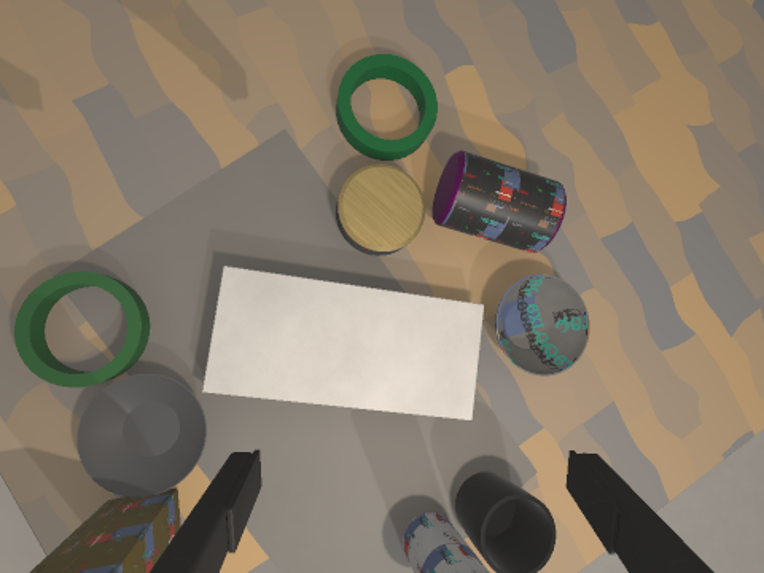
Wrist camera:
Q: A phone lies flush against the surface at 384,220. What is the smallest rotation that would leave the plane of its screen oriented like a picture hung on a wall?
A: 90 degrees
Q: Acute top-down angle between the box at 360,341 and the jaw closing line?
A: 7 degrees
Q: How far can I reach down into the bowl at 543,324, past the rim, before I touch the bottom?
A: 3.3 cm
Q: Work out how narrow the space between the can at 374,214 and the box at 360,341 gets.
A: 3.6 cm
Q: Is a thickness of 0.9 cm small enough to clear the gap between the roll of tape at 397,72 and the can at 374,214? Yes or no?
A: yes
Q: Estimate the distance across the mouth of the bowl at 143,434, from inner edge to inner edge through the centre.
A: 10.0 cm
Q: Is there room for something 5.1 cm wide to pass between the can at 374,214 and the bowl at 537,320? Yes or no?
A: yes
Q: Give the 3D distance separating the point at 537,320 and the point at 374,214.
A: 20.5 cm
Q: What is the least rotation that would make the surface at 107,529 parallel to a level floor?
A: 90 degrees
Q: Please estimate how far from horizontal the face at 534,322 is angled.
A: 0 degrees
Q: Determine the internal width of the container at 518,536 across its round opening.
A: 6.2 cm
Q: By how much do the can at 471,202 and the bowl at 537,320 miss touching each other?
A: 2.2 cm
